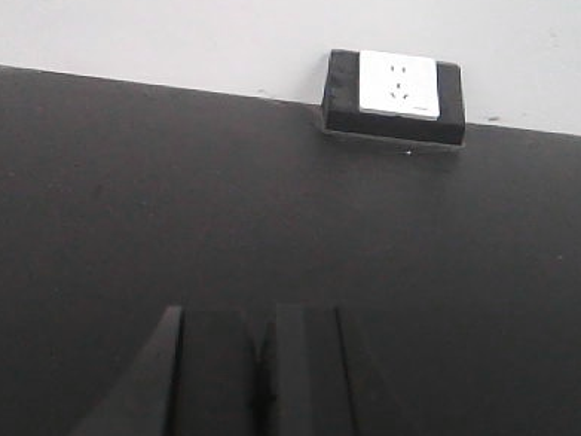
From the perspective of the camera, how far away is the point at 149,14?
0.802 m

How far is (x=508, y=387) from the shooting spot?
42.6 cm

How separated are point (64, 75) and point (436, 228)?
1.527ft

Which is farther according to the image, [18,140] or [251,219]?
[18,140]

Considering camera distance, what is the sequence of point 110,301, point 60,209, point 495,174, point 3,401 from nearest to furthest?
point 3,401, point 110,301, point 60,209, point 495,174

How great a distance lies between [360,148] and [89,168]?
0.275m

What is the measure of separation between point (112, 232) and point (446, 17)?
48.2 cm

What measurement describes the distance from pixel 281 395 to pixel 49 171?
1.750 feet

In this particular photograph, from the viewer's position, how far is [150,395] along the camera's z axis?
9.4cm

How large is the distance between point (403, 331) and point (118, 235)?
204mm

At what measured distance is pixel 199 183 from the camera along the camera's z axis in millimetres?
609

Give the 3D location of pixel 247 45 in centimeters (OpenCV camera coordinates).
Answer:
(-4.9, -19.5, 82.1)

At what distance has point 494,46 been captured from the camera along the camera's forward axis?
829mm

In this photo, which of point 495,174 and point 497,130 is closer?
point 495,174

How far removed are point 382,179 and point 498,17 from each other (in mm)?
274

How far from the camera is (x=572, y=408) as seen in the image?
16.49 inches

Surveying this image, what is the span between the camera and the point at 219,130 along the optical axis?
0.729 metres

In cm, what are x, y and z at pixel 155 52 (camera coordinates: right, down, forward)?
(-15.4, -18.8, 82.2)

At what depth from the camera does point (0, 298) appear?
427 mm

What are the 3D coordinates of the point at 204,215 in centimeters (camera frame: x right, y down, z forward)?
(-6.6, -0.2, 56.0)

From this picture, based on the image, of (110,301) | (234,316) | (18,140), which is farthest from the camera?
(18,140)

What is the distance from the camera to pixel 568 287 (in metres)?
0.541

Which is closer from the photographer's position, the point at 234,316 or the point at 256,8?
the point at 234,316
